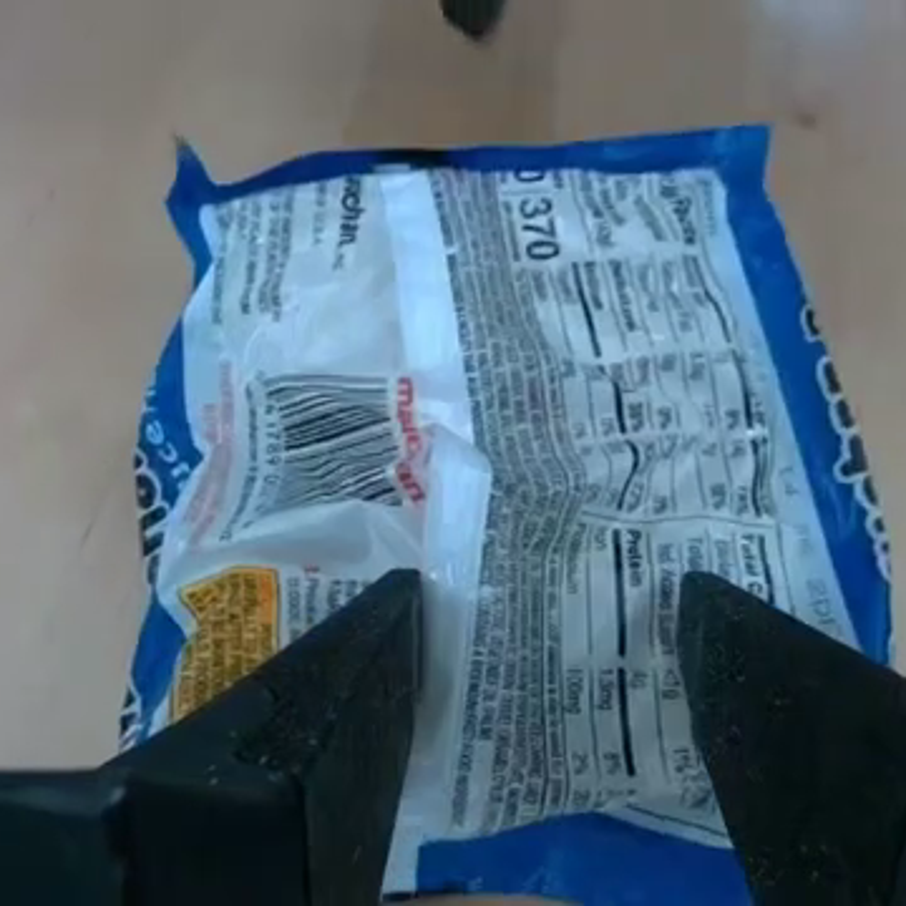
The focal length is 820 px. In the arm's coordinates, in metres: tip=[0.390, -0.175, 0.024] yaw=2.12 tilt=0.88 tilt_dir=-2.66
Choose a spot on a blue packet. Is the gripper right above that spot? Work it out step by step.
Blue packet: pixel (514, 479)
Where the gripper would land: (538, 618)
Error right in the image ≈ -0.004 m
Error up in the image ≈ 0.021 m
Image right, in the arm's axes = (cos(yaw), sin(yaw)) = (cos(2.12), sin(2.12)) = (-0.522, 0.853)
Image up, in the arm's axes = (-sin(yaw), cos(yaw)) = (-0.853, -0.522)
Move = error right × image right + error up × image up = -0.004 × (-0.522, 0.853) + 0.021 × (-0.853, -0.522) = (-0.016, -0.014) m
New position = tip + move = (0.390, -0.175) + (-0.016, -0.014) = (0.374, -0.189) m
Distance to move = √((-0.016)² + (-0.014)²) = 0.021 m
Lined up (within 0.02 m)? 0.021 ≥ 0.02, so no
